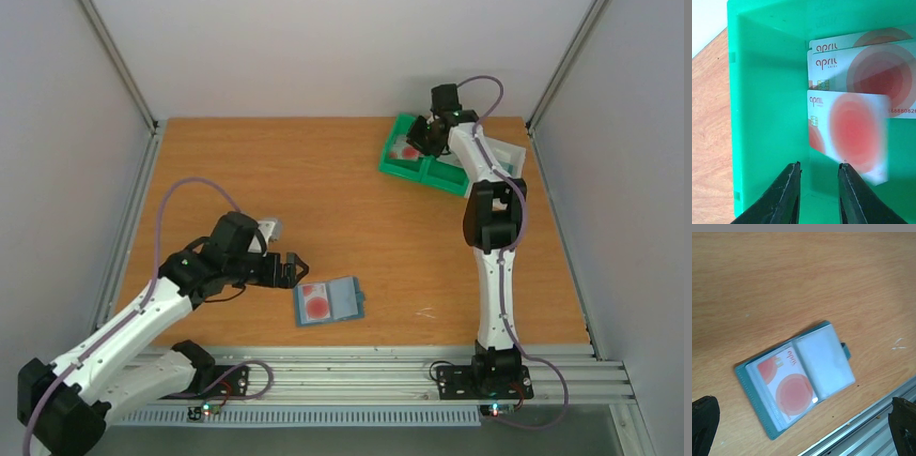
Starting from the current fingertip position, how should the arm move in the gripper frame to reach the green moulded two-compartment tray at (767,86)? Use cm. left 3.7 cm, then up 2.4 cm, then forward 5.7 cm
